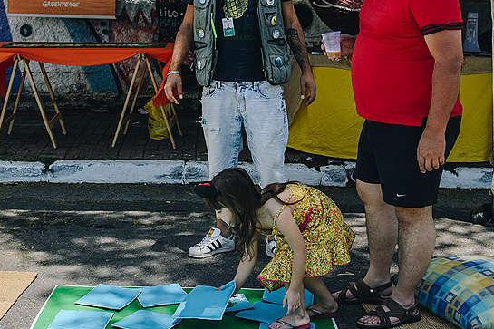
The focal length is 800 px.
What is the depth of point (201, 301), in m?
4.13
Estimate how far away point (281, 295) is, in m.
4.38
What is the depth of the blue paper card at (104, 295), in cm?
433.2
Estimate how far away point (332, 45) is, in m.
4.31
